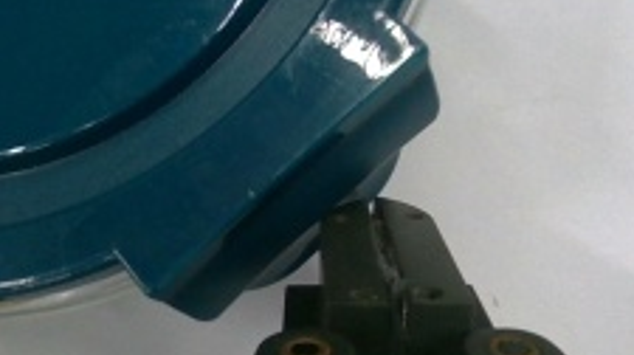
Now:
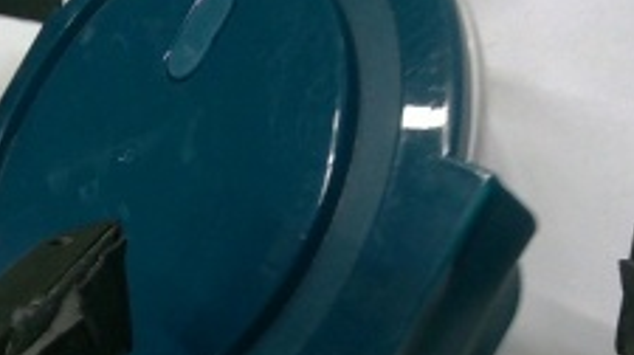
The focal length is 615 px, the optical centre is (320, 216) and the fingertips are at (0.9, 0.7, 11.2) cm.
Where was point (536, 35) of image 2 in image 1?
out of view
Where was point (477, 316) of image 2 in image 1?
[348, 186]
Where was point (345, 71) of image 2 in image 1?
out of view
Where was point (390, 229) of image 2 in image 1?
[302, 66]
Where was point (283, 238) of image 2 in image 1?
[182, 36]
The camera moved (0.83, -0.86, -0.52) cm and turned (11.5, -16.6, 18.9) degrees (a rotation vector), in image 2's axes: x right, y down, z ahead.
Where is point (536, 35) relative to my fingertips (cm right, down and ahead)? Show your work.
Match in image 1: out of view, so can't triangulate
Depth by eye: about 16.7 cm
Right of the camera = (x - centre x) * depth / focal length = (536 - 320) * 16.7 / 615 = 5.9 cm
Down from the camera = (y - centre y) * depth / focal length = (35 - 216) * 16.7 / 615 = -4.9 cm
Offset = (right, down, depth) - fingertips = (5.9, -4.9, 16.7) - (0.9, 0.7, 11.2) = (5.0, -5.6, 5.5) cm
Between the fingers? no
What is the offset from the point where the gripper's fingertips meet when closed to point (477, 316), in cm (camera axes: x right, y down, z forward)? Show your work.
Match in image 1: (348, 186)
Lens distortion: small
Corrected for the turn = (348, 186) rotated by (-11.5, 16.6, -18.9) degrees = (541, 272)
Parallax in x = 541 - 477 = 64 px
Pixels from centre = 541 - 320 = 221 px
Depth = (focal length * move right - pixels from centre * move ahead) / parallax = (615 * 0.83 - 221 * (-0.52)) / 64 = (510.45 - (-114.92)) / 64 = 625.37 / 64 = 9.8 cm
Right of the camera = (x - centre x) * depth / focal length = (477 - 320) * 9.8 / 615 = 2.5 cm
Down from the camera = (y - centre y) * depth / focal length = (316 - 216) * 9.8 / 615 = 1.6 cm
Offset = (right, down, depth) - fingertips = (2.5, 1.6, 9.8) - (0.9, 0.7, 11.2) = (1.6, 0.9, -1.4) cm
Between the fingers? yes
